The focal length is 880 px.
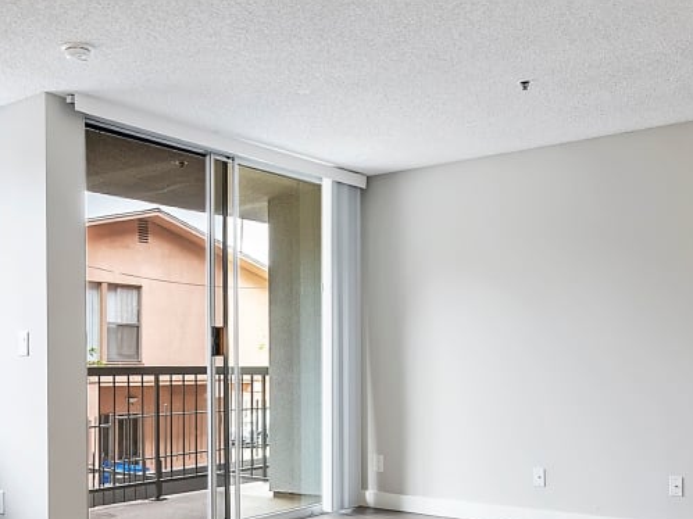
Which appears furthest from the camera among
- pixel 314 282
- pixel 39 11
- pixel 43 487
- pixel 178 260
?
pixel 314 282

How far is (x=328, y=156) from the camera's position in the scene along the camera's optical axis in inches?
235

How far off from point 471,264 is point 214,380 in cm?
196

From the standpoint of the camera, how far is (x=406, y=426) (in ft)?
20.5

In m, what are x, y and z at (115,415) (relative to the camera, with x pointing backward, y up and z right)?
(-5.97, -1.10, -1.62)

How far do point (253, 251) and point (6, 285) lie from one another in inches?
69.4

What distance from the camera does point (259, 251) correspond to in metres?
5.86

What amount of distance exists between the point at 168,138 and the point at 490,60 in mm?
1882

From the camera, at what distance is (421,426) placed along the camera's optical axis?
6.18 meters

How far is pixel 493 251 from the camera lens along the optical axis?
19.7 feet

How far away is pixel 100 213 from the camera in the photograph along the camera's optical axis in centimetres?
481

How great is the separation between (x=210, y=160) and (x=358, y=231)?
61.9 inches

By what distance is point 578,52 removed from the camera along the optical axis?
161 inches

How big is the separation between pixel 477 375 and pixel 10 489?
3109 mm

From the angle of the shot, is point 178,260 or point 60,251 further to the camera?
point 178,260

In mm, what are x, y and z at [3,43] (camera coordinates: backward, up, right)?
(-3710, 902, -1449)

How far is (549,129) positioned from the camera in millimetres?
5442

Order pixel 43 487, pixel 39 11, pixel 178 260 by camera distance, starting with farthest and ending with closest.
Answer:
1. pixel 178 260
2. pixel 43 487
3. pixel 39 11

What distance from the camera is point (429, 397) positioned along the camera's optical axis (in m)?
6.16

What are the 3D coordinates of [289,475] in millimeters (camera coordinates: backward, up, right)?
(-6116, -1541, -409)

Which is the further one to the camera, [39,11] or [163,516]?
[163,516]

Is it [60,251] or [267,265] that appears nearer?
[60,251]

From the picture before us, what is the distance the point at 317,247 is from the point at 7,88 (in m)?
2.65
